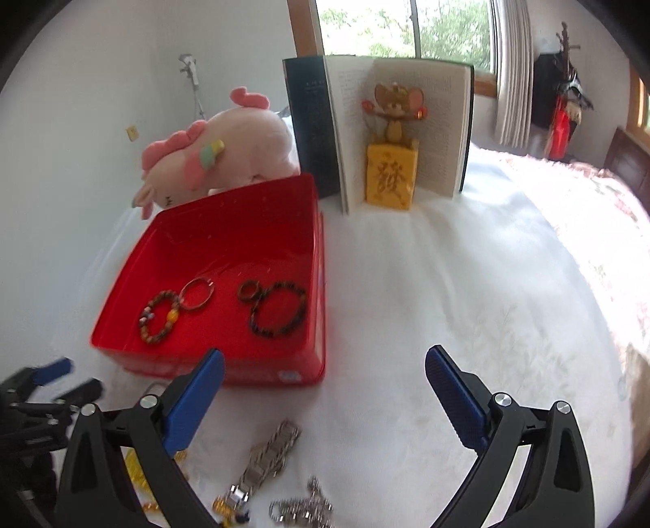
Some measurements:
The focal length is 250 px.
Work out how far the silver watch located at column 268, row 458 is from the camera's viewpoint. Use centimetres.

15 centimetres.

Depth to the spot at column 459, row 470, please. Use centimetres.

12 centimetres.

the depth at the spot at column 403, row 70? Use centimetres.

23 centimetres.

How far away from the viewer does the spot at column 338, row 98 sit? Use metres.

0.22 metres.

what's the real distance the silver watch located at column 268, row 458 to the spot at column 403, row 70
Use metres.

0.44 metres.

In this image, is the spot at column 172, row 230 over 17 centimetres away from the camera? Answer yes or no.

Yes.

